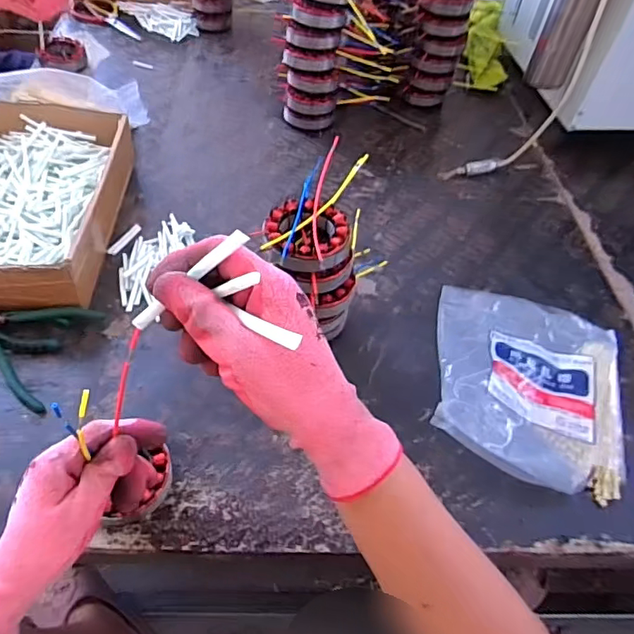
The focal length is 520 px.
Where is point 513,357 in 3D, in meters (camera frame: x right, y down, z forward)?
(0.213, 0.044, 0.597)

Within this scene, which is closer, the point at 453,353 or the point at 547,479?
the point at 547,479

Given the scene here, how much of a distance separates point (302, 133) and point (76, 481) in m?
0.723

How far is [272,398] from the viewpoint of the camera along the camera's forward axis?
254mm

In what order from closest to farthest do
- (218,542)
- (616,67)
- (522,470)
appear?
(218,542)
(522,470)
(616,67)

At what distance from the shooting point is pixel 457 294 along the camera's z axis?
68.3cm

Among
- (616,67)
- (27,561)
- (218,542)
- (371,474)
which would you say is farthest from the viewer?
(616,67)

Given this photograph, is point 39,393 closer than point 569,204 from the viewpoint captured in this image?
Yes

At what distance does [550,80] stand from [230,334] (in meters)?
0.813

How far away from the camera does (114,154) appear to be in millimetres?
654

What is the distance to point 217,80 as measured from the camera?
0.955m

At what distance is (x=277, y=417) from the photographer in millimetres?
258

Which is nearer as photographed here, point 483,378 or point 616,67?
point 483,378

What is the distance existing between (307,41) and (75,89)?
0.355m

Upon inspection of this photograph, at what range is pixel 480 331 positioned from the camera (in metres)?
0.632

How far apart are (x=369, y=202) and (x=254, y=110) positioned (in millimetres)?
299

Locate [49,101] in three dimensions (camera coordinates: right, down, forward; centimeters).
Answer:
(-38.3, -30.7, 70.0)

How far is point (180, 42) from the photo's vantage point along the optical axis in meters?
1.035

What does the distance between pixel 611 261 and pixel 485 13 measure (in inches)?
25.80

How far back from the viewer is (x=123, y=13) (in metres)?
1.058

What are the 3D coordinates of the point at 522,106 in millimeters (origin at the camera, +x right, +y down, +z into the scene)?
(359, -375, 958)

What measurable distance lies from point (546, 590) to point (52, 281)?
2.704 feet

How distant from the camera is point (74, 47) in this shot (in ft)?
2.997
